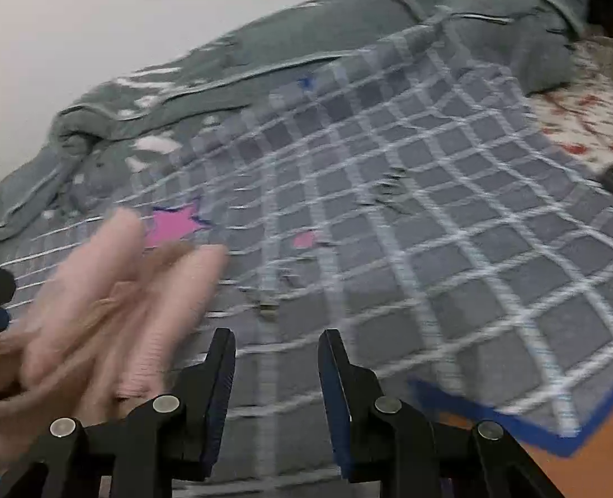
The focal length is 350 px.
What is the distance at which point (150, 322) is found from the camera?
181mm

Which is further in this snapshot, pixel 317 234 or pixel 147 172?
pixel 147 172

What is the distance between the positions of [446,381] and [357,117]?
14.05 inches

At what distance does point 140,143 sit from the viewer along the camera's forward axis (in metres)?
0.488

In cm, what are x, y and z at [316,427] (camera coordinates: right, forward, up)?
(0.6, 13.6, -7.8)

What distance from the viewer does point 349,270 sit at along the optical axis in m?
0.216

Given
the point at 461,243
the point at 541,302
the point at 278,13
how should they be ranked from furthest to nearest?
the point at 278,13 > the point at 461,243 > the point at 541,302

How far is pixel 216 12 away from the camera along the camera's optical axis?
0.679 m

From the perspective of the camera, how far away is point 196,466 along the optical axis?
0.201ft

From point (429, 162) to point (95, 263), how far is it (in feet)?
0.955

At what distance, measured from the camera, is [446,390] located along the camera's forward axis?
0.127 meters

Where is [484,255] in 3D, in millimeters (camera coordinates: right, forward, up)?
(104, 182, -4)

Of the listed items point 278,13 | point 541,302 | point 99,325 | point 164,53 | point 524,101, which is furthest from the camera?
point 164,53

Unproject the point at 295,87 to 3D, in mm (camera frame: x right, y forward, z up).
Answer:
(-11, 401, 203)

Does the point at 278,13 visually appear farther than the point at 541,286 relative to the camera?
Yes

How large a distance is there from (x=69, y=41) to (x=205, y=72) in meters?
0.622

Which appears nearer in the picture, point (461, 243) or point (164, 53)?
point (461, 243)

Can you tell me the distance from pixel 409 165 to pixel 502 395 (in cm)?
23.8

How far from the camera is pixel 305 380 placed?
0.159 meters

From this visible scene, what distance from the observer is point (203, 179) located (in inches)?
17.94

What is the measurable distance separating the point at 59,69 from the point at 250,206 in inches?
35.90

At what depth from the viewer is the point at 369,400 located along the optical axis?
7.9 cm

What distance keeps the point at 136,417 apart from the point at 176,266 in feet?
0.534
